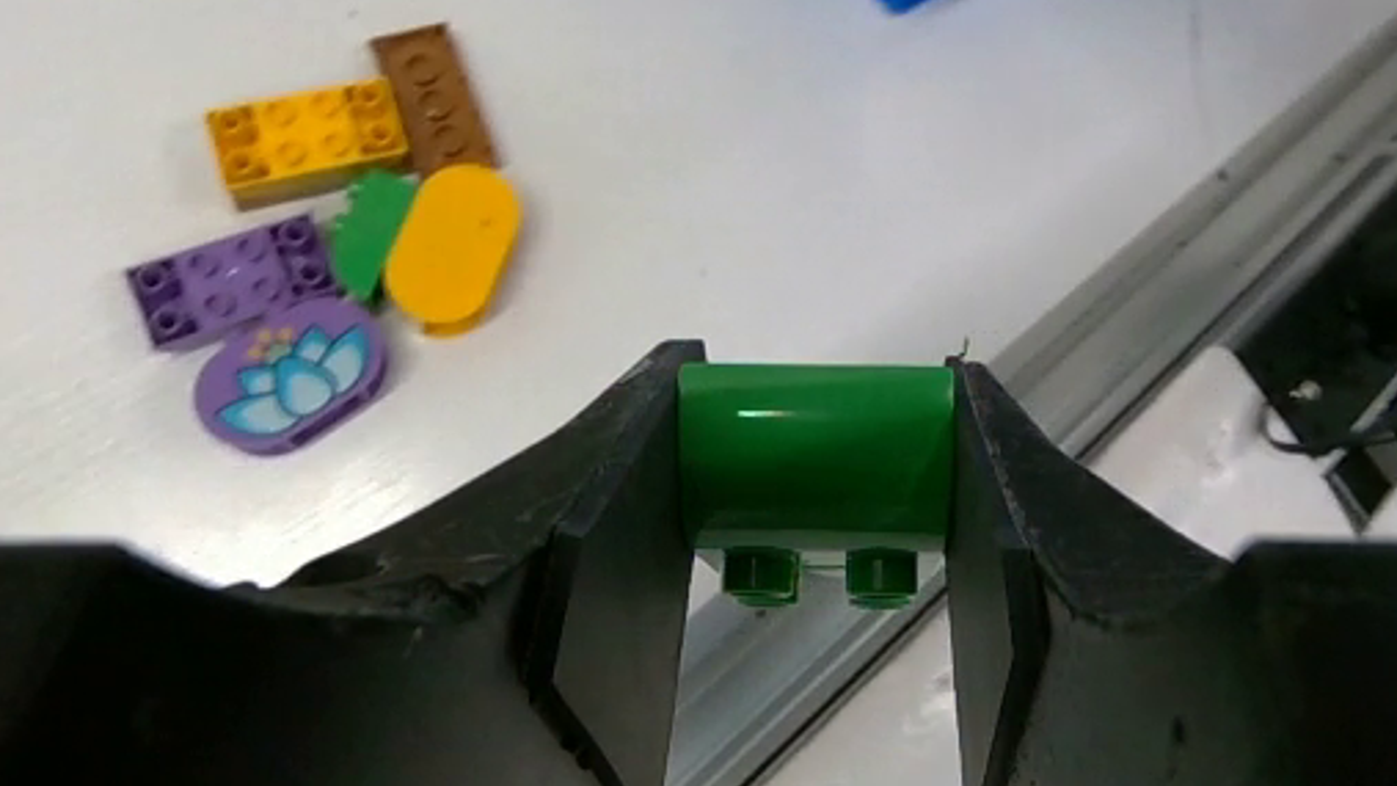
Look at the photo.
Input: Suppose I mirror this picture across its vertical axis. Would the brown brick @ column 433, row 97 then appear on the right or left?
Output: right
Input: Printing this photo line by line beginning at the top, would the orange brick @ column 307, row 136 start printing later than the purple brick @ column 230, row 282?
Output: no
